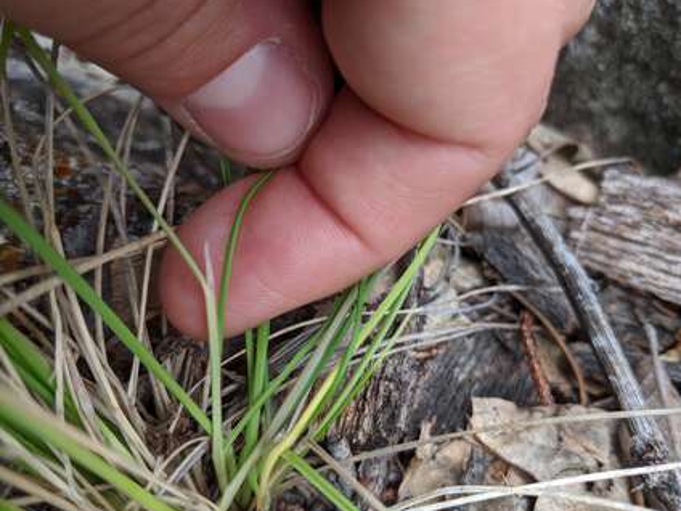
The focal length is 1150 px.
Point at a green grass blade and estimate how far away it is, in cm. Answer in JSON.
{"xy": [219, 336], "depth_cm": 14.3}
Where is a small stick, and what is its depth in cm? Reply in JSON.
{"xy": [561, 346], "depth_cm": 16.6}
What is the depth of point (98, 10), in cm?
13.4
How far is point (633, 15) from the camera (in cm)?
18.0
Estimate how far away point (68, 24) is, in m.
0.13
